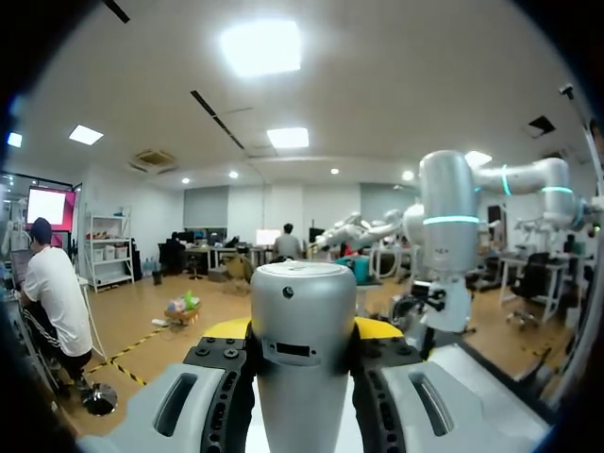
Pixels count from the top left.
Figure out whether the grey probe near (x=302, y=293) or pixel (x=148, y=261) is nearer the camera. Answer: The grey probe near (x=302, y=293).
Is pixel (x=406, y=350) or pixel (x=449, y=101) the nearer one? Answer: Pixel (x=406, y=350).
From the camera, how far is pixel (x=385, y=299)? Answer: Around 2.95 m.
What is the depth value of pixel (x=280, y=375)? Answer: Around 0.07 m.
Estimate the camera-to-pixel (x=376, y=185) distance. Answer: Around 4.86 m.
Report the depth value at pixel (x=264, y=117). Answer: Around 2.30 m.
